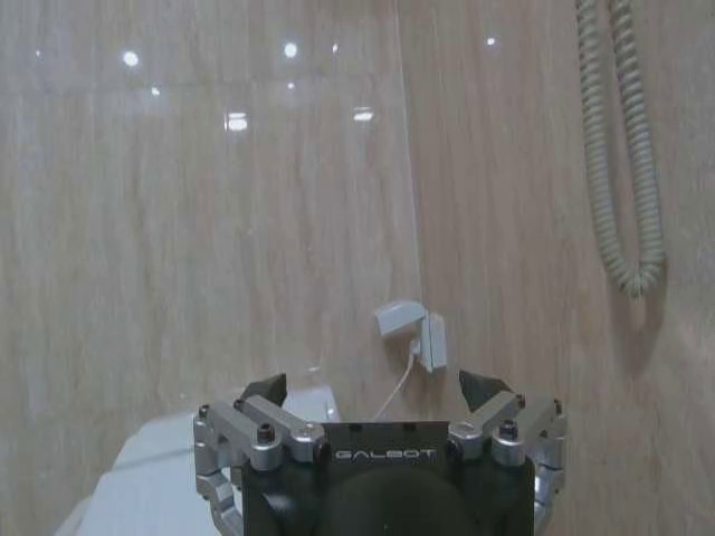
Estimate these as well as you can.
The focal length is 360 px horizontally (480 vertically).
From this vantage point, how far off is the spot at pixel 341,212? Roughly 869 mm from the viewpoint.
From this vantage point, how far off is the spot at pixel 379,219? Roughly 877 mm from the viewpoint.
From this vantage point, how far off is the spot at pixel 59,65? Roughly 807 mm from the viewpoint.
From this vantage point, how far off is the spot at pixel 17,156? Roughly 788 mm from the viewpoint.
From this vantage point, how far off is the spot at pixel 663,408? Roughly 318 mm from the viewpoint.
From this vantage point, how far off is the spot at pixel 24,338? Roughly 775 mm from the viewpoint.
